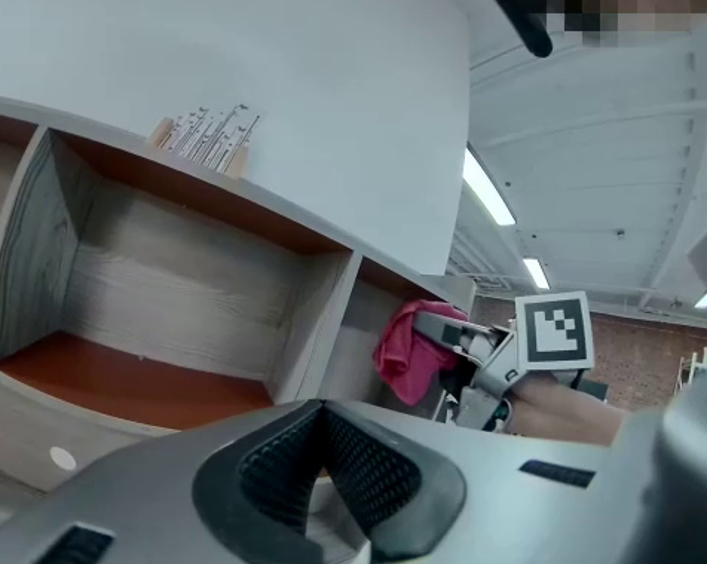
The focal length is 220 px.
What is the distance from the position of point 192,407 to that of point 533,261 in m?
3.77

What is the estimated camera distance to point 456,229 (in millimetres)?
3305

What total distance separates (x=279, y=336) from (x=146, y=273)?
0.20 metres

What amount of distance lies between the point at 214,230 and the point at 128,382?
0.21 meters

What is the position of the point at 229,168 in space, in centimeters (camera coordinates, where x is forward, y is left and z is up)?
(20.1, 12.8, 12.2)

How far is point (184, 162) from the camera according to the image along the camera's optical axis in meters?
0.13

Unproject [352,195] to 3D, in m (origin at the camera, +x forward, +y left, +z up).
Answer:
(0.376, 0.000, 0.151)

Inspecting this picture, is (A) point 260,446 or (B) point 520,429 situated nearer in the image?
(A) point 260,446

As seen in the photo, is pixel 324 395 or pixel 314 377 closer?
pixel 314 377

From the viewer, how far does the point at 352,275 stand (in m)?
0.22

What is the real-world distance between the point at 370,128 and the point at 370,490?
0.50m

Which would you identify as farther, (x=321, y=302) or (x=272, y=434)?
(x=321, y=302)

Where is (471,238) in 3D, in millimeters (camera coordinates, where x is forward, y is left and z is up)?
(3386, -1886, 702)

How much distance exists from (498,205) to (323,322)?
2204 mm

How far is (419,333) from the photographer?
0.890ft

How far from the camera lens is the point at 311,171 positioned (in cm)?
33.0

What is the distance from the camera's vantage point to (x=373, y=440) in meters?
0.07

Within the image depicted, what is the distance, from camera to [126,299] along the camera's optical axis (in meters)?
0.20

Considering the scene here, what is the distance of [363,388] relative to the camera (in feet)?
1.38

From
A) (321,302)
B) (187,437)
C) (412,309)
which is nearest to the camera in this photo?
(187,437)

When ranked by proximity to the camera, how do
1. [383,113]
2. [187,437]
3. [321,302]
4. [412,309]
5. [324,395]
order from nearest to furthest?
1. [187,437]
2. [321,302]
3. [412,309]
4. [324,395]
5. [383,113]

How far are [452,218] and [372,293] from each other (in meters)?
0.32

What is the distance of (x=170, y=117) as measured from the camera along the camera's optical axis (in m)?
0.16
